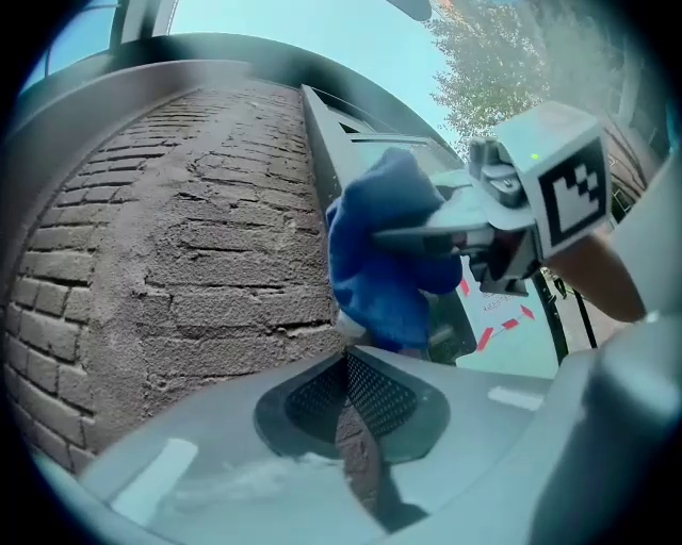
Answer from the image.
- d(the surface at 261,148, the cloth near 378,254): 584 mm.
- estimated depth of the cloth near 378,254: 140 mm.
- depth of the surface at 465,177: 113 mm.
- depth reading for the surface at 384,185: 104 mm.
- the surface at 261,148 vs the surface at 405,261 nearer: The surface at 405,261.
